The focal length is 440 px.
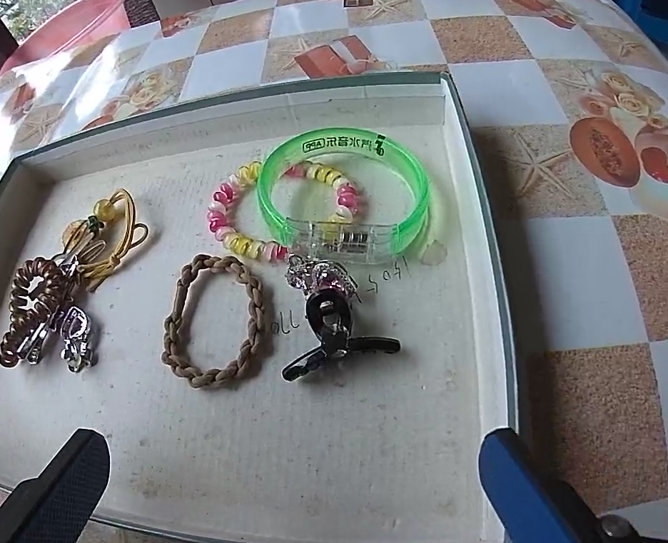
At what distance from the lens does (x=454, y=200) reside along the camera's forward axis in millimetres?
203

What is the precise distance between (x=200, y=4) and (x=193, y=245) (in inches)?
56.26

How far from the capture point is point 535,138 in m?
0.219

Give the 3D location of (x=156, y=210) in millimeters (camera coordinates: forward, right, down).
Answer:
(229, -98, -35)

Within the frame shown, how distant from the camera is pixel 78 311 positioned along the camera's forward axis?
0.193 metres

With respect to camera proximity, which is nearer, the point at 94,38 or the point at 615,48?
the point at 615,48

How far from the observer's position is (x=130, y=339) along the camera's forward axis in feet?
0.614

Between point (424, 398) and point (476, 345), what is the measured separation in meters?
0.030

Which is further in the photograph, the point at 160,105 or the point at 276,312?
the point at 160,105

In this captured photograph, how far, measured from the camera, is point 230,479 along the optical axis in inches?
5.90

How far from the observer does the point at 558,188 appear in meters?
0.200

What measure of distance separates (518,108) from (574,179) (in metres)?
0.060

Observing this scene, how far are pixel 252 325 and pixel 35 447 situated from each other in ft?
0.424

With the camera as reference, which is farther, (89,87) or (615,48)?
(89,87)

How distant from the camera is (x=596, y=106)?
0.224 meters

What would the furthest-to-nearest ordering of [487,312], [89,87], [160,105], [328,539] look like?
[89,87] → [160,105] → [487,312] → [328,539]

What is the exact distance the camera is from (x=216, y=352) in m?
0.177

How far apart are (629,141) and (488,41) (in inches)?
4.96

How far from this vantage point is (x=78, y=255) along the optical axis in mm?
211

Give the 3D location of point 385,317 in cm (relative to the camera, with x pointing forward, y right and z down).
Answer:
(17.6, 2.1, 1.8)

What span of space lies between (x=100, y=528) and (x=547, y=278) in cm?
22.3

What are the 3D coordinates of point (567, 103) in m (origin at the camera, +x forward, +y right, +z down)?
(0.229, 0.145, -0.105)

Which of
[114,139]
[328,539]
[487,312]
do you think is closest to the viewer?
[328,539]
